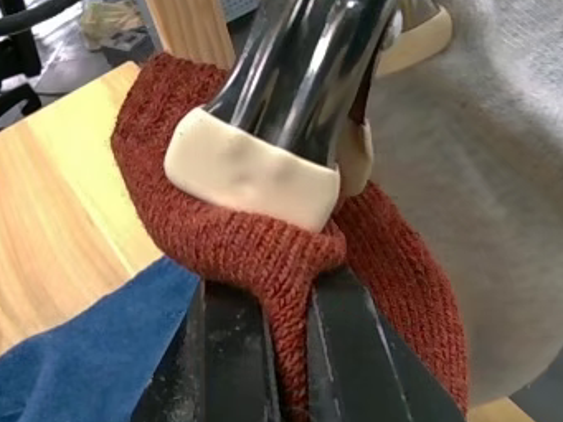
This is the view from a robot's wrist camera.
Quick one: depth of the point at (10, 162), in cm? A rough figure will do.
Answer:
48 cm.
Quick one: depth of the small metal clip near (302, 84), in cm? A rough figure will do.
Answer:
8 cm.
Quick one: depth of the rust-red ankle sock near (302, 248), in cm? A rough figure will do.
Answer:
7 cm.
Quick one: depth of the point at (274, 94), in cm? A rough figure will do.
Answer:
8 cm.
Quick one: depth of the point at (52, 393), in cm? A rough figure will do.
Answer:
30 cm.
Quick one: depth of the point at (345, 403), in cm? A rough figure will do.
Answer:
6 cm.
